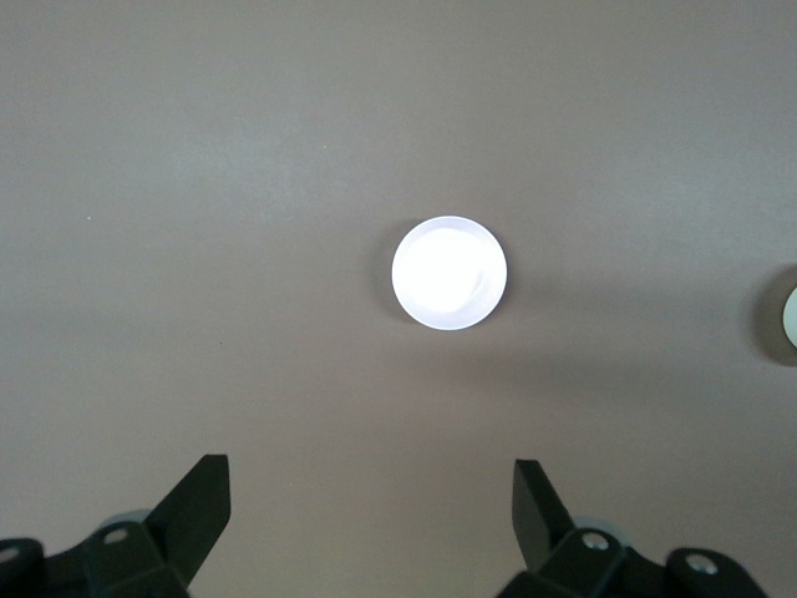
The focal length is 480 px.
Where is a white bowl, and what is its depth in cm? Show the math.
Pixel: (450, 262)
Endpoints: (409, 313), (489, 233)
Apparent size = √((489 - 409)² + (313 - 233)²) = 113 px
Real size ≈ 12.2 cm
Distance from the camera = focal length · real size / apparent size = 480 · 12.2 / 113 = 51.8 cm
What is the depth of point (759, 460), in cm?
56.8
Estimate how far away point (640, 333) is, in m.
0.552
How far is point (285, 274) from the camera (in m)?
0.558
